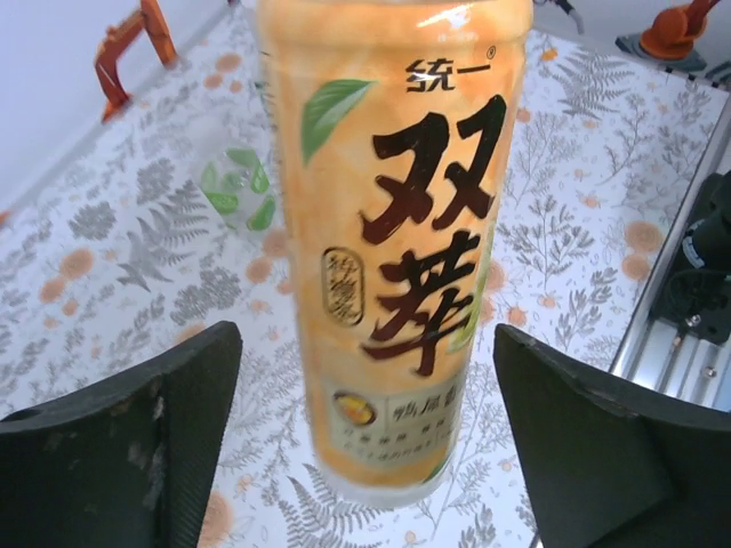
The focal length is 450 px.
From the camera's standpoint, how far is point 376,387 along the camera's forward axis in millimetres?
137

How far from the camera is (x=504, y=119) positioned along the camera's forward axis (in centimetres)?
10.0

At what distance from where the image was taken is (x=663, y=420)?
0.070 metres

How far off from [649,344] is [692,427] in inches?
17.85

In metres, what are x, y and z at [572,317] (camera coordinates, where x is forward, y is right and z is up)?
(0.460, 0.219, -0.044)

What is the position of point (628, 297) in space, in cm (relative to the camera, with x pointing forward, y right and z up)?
(46.4, 28.0, -2.3)

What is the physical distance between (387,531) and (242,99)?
565mm

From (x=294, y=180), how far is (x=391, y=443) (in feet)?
0.310

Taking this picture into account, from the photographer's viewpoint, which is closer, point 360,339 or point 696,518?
point 696,518

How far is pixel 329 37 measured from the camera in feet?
0.285

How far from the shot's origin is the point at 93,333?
0.501 m

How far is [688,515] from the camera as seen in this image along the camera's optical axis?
6.5cm

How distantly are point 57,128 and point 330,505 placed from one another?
0.610 m

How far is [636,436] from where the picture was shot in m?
0.076

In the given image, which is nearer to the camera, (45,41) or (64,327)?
(64,327)

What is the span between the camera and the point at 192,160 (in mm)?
594

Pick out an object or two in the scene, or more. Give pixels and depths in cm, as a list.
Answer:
- amber drink bottle (394, 263): 11.1 cm
